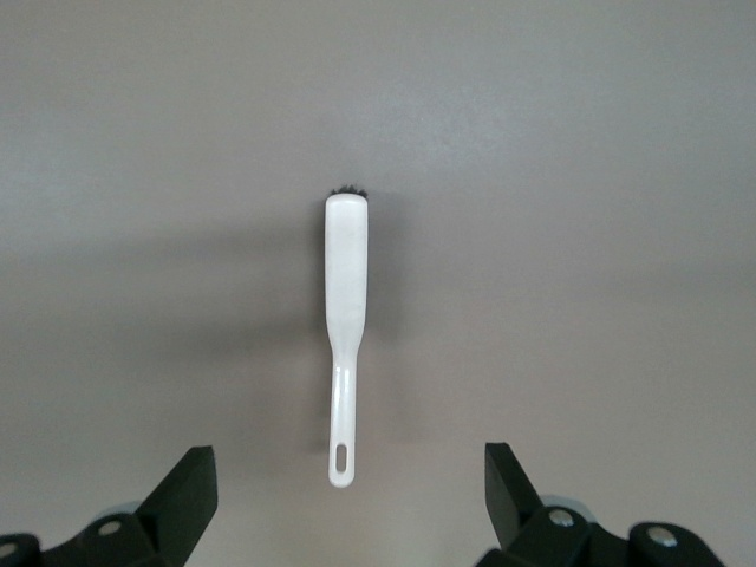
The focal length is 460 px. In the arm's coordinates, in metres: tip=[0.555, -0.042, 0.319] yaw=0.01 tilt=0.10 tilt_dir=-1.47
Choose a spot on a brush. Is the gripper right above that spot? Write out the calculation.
Brush: pixel (347, 201)
Spot straight below the gripper: (363, 283)
Offset right in the picture ~ -0.012 m
Offset up in the picture ~ 0.078 m
Picture right, in the arm's axes = (cos(yaw), sin(yaw)) = (cos(0.01), sin(0.01)) = (1.000, 0.010)
Picture up, in the arm's axes = (-sin(yaw), cos(yaw)) = (-0.010, 1.000)
Move = offset right * picture right + offset up * picture up = -0.012 * (1.000, 0.010) + 0.078 * (-0.010, 1.000) = (-0.013, 0.078) m
Target = tip + move = (0.555, -0.042) + (-0.013, 0.078) = (0.542, 0.036) m
Distance to move = sqrt((-0.013)**2 + 0.078**2) = 0.079 m
Lined up (within 0.02 m)? 0.079 >= 0.02, so no
